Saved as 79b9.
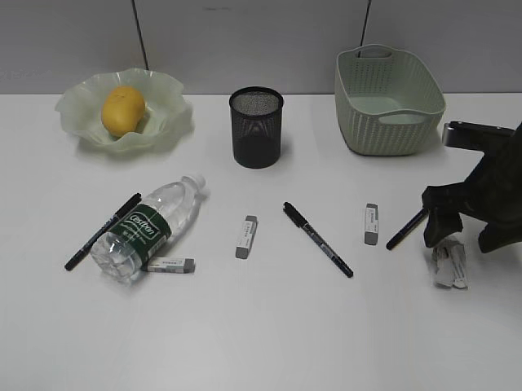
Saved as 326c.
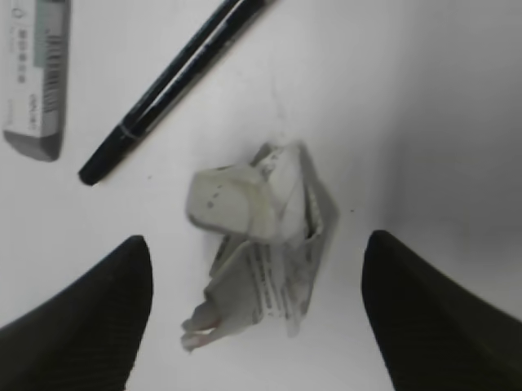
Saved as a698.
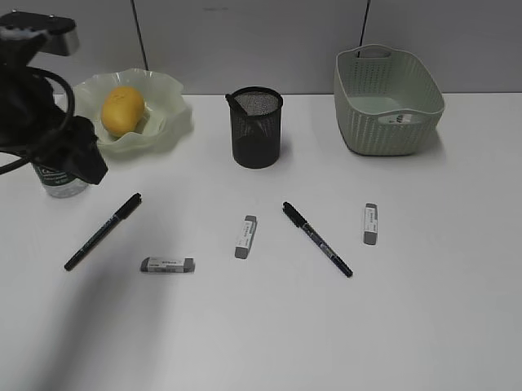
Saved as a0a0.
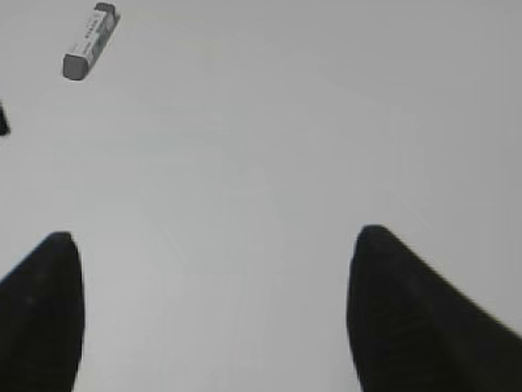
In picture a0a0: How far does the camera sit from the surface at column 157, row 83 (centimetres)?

42.2 centimeters.

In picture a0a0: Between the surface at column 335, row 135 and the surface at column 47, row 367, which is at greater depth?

The surface at column 335, row 135.

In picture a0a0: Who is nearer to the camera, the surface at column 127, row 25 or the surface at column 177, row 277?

The surface at column 177, row 277.

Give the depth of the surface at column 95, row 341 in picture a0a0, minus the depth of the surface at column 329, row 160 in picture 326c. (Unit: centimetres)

19.9 centimeters.

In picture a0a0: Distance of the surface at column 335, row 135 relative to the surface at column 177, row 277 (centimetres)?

13.0 centimeters.

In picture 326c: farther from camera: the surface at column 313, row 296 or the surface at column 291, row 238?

The surface at column 313, row 296.

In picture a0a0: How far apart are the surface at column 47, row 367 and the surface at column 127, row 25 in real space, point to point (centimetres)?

38.5 centimeters.

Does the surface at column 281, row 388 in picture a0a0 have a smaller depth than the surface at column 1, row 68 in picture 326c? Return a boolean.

False

